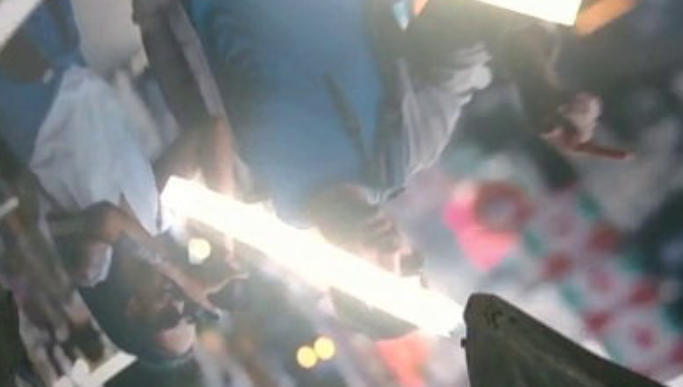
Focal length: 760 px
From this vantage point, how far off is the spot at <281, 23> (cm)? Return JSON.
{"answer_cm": 29.3}
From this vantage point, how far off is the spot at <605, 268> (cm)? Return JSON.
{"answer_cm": 25.4}
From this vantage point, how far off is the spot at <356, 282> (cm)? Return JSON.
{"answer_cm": 28.8}
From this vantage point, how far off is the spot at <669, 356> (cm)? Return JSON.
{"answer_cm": 24.9}
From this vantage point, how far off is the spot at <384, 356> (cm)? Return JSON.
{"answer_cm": 28.6}
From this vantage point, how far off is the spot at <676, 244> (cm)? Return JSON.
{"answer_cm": 24.6}
